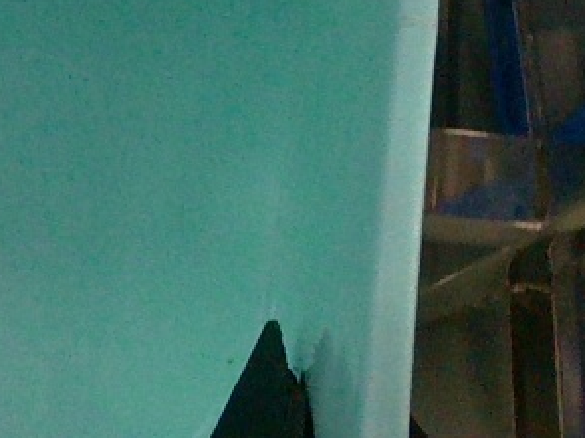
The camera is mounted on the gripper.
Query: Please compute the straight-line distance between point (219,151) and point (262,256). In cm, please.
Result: 2.5 cm
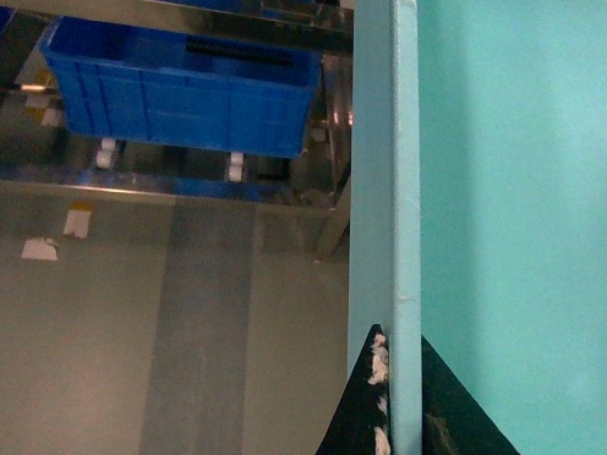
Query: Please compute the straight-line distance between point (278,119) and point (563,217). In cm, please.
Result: 70.4 cm
